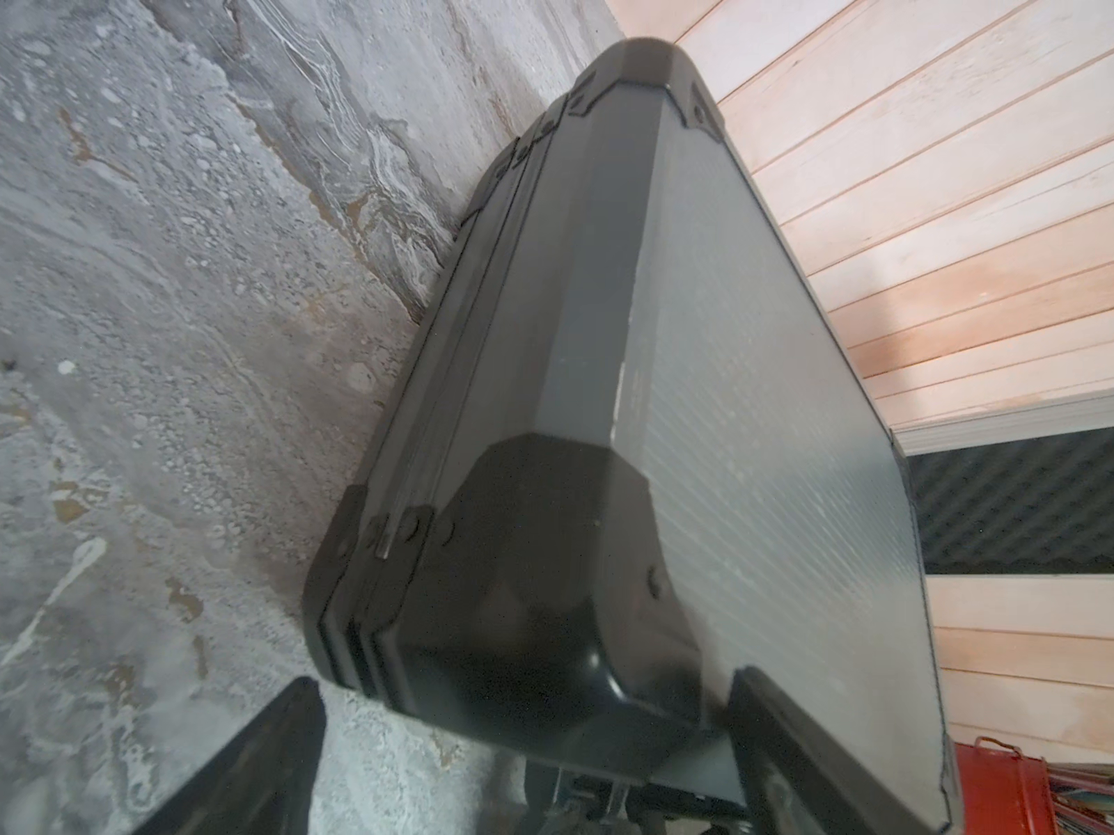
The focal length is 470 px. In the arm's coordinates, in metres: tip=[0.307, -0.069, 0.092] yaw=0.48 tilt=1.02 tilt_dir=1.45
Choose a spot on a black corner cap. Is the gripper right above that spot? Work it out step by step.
Black corner cap: at (540, 650)
Spot straight below the gripper: (527, 693)
Error right in the picture ≈ -0.018 m, ignoring height (the point only appears right of the landing spot because of the viewpoint)
Error up in the picture ≈ 0.011 m
Picture right, in the arm's axes = (cos(yaw), sin(yaw)) = (cos(0.48), sin(0.48)) = (0.887, 0.462)
Picture up, in the arm's axes = (-sin(yaw), cos(yaw)) = (-0.462, 0.887)
Move = error right × picture right + error up × picture up = -0.018 × (0.887, 0.462) + 0.011 × (-0.462, 0.887) = (-0.021, 0.001) m
Goal = tip + move = (0.307, -0.069) + (-0.021, 0.001) = (0.286, -0.068) m
Length of the move = √((-0.021)² + 0.001²) = 0.021 m
Lined up (within 0.02 m)? 0.021 ≥ 0.02, so no
